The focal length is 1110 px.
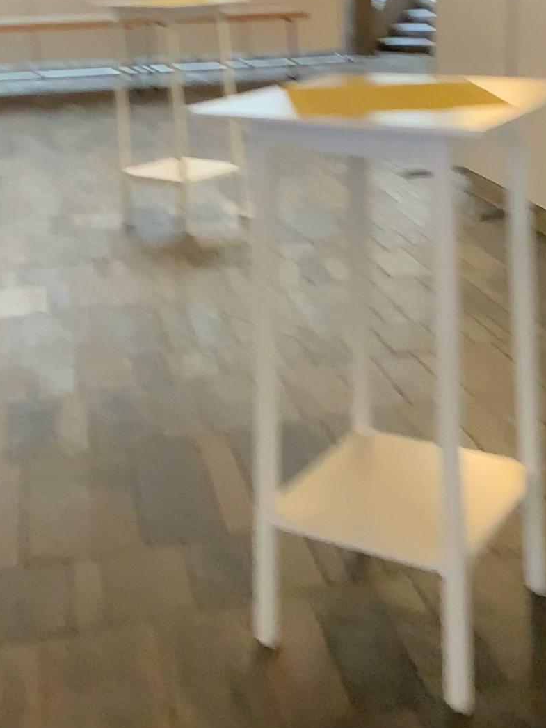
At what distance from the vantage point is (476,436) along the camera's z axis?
3.23 m

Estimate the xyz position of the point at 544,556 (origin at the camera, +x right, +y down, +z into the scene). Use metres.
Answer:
(0.63, 0.44, 2.59)

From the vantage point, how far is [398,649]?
2.47 m

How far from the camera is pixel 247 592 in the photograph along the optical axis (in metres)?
2.71

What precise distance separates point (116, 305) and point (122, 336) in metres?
0.39

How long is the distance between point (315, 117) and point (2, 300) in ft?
9.96

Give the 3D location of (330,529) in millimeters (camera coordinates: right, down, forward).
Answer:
(122, 345, 2362)

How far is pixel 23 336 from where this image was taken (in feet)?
14.6

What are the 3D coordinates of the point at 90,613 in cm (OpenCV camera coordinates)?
(-42, 57, 266)

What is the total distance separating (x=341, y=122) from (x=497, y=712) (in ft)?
3.94

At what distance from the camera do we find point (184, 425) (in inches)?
142

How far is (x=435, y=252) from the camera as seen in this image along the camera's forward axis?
207cm

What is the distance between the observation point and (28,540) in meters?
2.99

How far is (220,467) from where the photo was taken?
3319 millimetres

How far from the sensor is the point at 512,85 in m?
2.11
